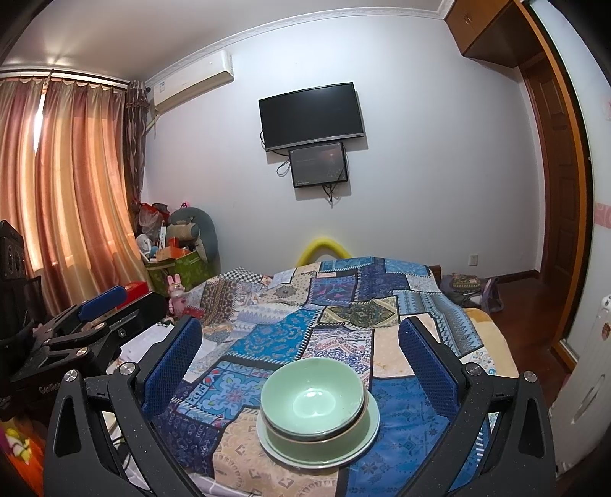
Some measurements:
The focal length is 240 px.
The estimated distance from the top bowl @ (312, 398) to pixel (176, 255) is 64.1 inches.
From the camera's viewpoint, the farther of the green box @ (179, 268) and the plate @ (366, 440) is the green box.
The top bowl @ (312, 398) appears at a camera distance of 12.9 inches.
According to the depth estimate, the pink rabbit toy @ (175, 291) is 44.7 inches from the camera.
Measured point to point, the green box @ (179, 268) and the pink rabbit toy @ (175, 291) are 21.7 inches apart.
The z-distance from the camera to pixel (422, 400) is 12.2 inches.
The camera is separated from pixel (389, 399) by 13.2 inches.
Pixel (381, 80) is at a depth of 53.4 inches.
